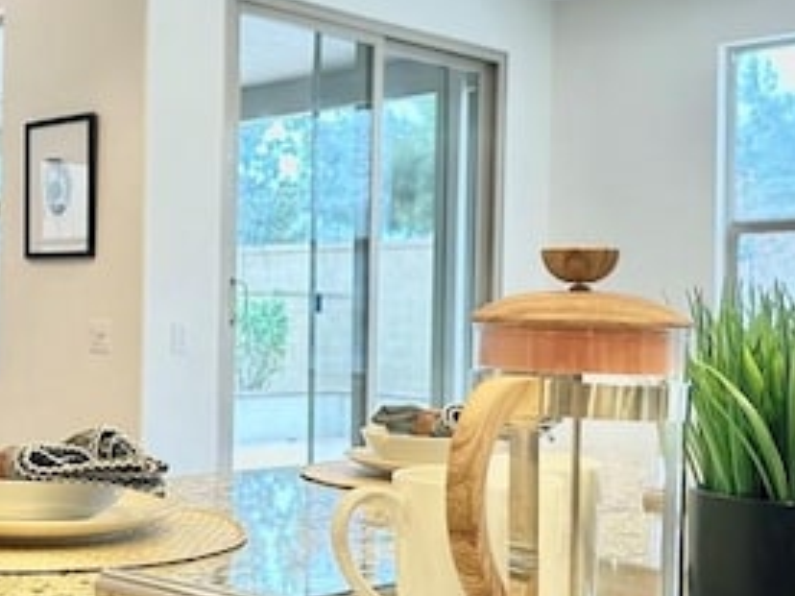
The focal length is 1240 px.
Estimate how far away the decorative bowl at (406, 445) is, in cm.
152.0
